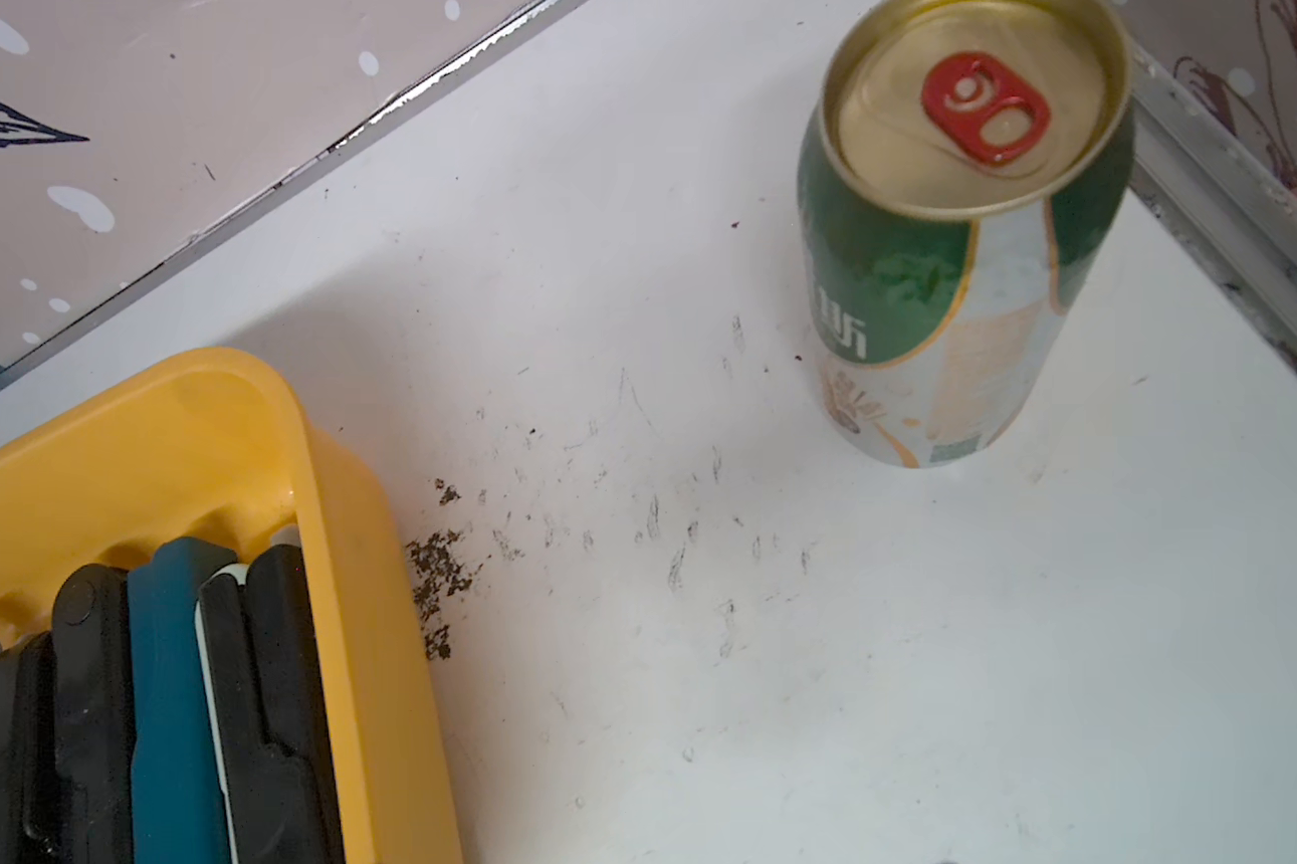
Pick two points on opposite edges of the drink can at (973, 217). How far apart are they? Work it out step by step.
Actual span ~ 6.1 cm
Opposite edges: (801, 144), (1090, 268)
Apparent span = sqrt((1090 - 801)**2 + (268 - 144)**2) = 314 px
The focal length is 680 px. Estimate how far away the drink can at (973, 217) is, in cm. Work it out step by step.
Depth = focal length * actual span / apparent span = 680 * 6.1 / 314 = 13.2 cm
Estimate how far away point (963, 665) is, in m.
0.21
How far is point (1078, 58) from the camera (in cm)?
12.5
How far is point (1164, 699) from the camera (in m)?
0.19
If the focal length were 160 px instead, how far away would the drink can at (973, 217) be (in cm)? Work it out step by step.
Depth = focal length * actual span / apparent span = 160 * 6.1 / 314 = 3.1 cm
